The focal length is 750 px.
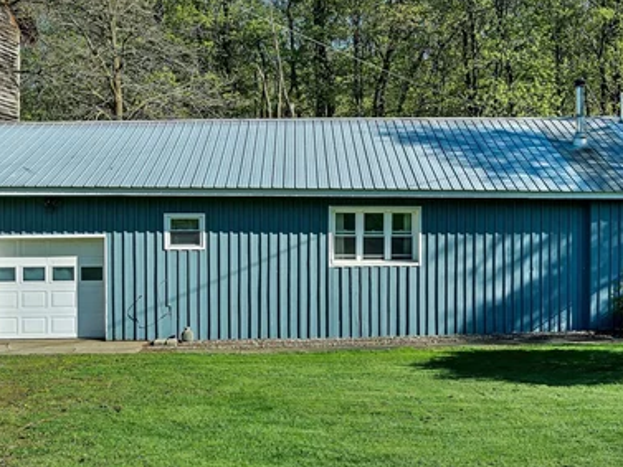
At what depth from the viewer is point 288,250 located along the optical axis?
521 inches

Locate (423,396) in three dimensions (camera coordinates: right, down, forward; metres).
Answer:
(1.24, 1.80, 8.23)

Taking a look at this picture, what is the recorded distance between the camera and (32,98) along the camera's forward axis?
88.0 ft

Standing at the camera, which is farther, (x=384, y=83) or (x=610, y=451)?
(x=384, y=83)

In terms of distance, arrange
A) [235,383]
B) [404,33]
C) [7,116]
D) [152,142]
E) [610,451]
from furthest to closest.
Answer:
[404,33], [7,116], [152,142], [235,383], [610,451]

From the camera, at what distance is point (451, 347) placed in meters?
11.9

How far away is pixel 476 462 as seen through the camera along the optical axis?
5822 millimetres

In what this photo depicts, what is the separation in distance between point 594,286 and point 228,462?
9.00 metres

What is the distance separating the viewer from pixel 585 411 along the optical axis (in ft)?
24.0

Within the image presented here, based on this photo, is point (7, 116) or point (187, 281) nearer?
point (187, 281)

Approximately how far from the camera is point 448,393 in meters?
8.35

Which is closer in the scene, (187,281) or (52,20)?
(187,281)

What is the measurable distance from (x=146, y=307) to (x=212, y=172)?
8.70ft

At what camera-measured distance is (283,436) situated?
266 inches

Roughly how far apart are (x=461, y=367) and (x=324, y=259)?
3.87m

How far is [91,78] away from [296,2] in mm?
9314

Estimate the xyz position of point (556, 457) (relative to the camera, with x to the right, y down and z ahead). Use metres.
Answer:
(1.94, 1.78, 5.86)

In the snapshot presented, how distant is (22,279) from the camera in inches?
545

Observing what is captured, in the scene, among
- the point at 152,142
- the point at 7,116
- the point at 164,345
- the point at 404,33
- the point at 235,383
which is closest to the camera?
the point at 235,383

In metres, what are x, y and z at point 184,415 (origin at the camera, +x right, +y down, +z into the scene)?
(-1.25, 1.81, 7.64)

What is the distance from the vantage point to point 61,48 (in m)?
24.1

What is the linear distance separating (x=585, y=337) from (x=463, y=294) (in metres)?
2.18

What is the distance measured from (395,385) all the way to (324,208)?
194 inches
